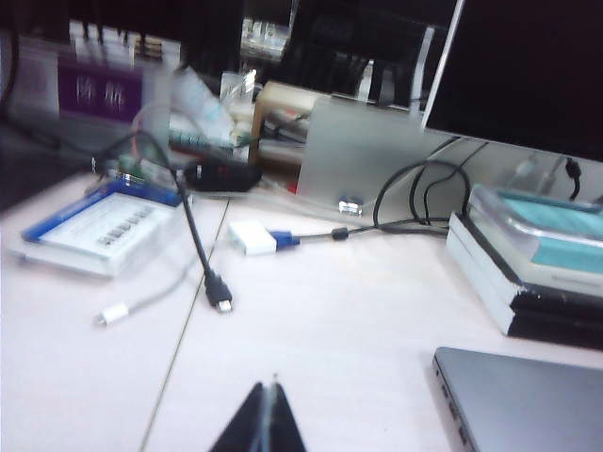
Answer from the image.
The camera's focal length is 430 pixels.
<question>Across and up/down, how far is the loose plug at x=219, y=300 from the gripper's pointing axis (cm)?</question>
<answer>7.5 cm to the left and 16.8 cm down</answer>
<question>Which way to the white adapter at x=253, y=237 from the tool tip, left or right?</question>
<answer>left</answer>
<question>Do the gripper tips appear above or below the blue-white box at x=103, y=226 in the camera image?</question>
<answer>below</answer>
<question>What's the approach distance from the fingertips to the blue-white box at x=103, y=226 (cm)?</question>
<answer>31.8 cm</answer>
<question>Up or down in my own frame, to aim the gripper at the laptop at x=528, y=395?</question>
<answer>down</answer>
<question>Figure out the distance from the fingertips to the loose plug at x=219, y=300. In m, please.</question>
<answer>0.304 m</answer>
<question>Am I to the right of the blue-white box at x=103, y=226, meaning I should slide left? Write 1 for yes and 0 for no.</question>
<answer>1</answer>
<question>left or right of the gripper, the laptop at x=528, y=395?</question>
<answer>right</answer>
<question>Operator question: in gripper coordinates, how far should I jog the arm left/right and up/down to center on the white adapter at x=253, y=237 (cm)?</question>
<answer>6.0 cm to the left and 17.5 cm down</answer>
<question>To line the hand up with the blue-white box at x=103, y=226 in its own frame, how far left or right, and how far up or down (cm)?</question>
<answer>20.5 cm to the left and 13.3 cm down</answer>
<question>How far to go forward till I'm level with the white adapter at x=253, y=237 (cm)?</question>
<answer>36.8 cm</answer>
